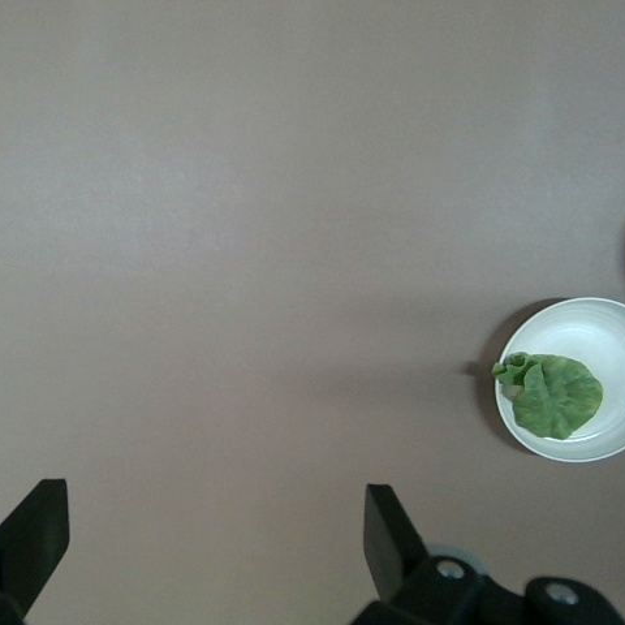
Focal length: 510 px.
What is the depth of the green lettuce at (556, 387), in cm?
59.7
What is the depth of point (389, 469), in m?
0.638
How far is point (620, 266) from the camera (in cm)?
58.8
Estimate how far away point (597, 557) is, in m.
0.638
